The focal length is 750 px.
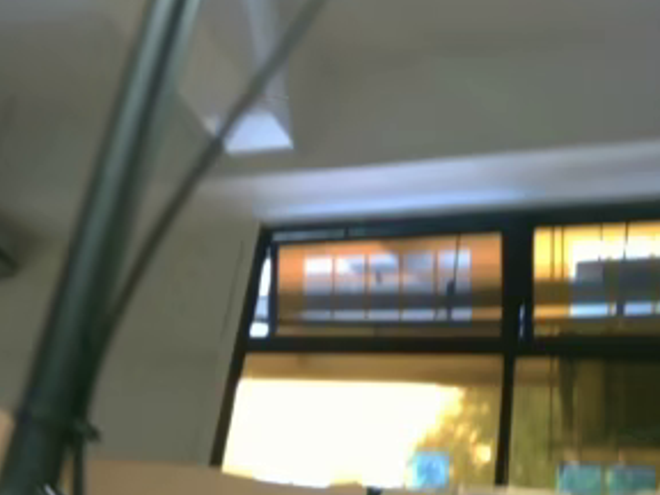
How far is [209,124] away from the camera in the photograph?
3103 mm

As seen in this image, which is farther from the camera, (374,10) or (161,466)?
(374,10)

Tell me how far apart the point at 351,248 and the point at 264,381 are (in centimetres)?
72.4

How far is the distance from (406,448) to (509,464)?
0.41 metres

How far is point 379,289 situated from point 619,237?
3.411 feet

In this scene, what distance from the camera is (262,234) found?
3.61 metres

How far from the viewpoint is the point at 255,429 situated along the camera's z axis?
3235 mm

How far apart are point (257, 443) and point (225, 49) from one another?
1.63m

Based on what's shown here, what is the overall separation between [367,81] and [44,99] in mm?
1740

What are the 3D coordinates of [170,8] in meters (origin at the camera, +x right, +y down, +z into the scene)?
(-0.065, -0.098, 0.312)

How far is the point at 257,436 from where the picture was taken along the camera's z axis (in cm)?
321.9

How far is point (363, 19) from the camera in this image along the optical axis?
3.01 meters

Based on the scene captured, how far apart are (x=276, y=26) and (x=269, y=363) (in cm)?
144.8

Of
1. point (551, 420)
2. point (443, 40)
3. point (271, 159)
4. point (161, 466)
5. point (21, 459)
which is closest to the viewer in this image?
point (21, 459)

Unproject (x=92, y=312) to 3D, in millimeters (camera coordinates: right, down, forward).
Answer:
(-78, 22, 247)

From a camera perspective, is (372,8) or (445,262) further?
(445,262)

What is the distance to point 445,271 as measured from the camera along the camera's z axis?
3.23m

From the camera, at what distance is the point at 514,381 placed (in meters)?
2.93

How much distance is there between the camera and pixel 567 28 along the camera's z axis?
9.426 ft

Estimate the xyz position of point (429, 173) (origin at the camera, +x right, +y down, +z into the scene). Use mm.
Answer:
(403, -297, 2994)

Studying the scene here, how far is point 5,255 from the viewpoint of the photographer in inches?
157.08

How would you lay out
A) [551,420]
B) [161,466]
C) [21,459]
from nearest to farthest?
1. [21,459]
2. [161,466]
3. [551,420]

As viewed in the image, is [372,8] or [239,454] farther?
[239,454]
